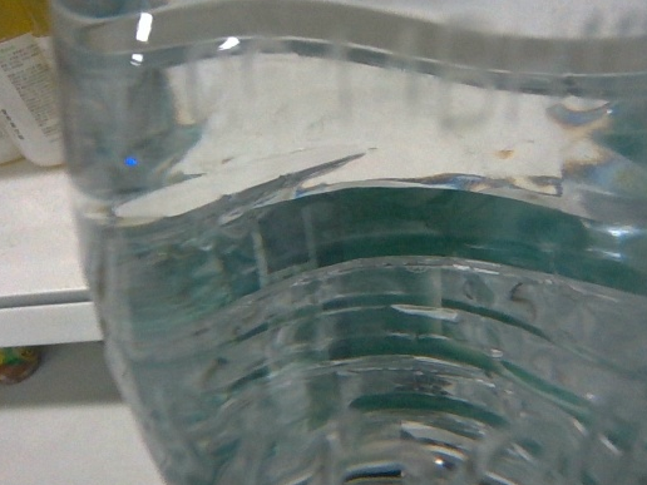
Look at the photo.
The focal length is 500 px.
### Between the spot at pixel (x=44, y=36) and the spot at pixel (x=44, y=356), which is nearer the lens?
For the spot at pixel (x=44, y=356) versus the spot at pixel (x=44, y=36), closer to the camera is the spot at pixel (x=44, y=36).

### Estimate depth: the spot at pixel (x=42, y=322). (Unit: meters)
In this image, the depth of the spot at pixel (x=42, y=322) is roughly 0.306m.

### Estimate the distance from the camera to the spot at pixel (x=8, y=16). (Unit: meters)
Looking through the camera, the spot at pixel (x=8, y=16) is about 0.352m away.

### Does the spot at pixel (x=29, y=238) or the spot at pixel (x=54, y=315) sit farther from the camera?
Between the spot at pixel (x=54, y=315) and the spot at pixel (x=29, y=238), the one that lies farther from the camera is the spot at pixel (x=29, y=238).

### How far does the camera sit from the spot at pixel (x=31, y=30)? (Unit: meters)
The camera depth at the spot at pixel (x=31, y=30) is 0.359m.

